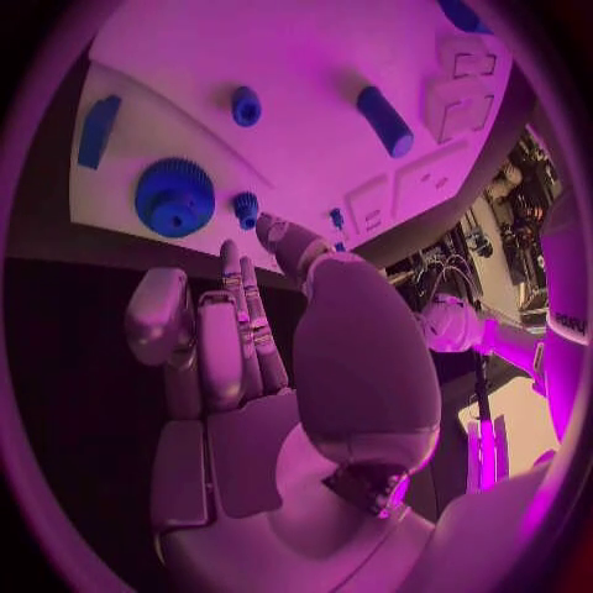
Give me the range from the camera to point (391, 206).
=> 8.1 inches
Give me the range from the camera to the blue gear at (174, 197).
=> 3.3 inches
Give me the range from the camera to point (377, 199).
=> 7.0 inches
